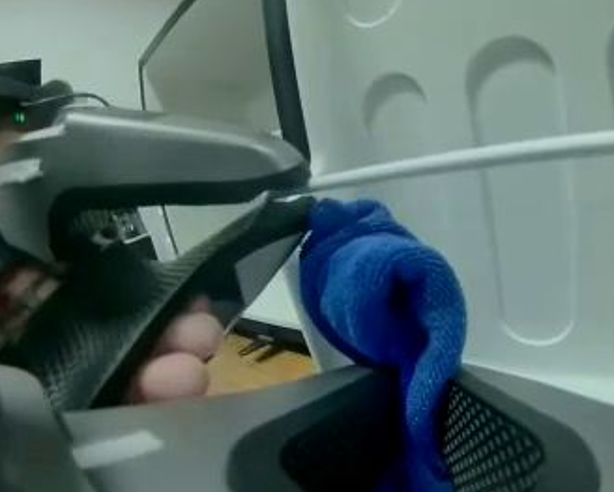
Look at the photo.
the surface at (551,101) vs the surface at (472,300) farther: The surface at (472,300).
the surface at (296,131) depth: 0.174 meters.
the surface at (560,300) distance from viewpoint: 0.094 meters.
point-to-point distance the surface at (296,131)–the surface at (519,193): 0.134 meters.
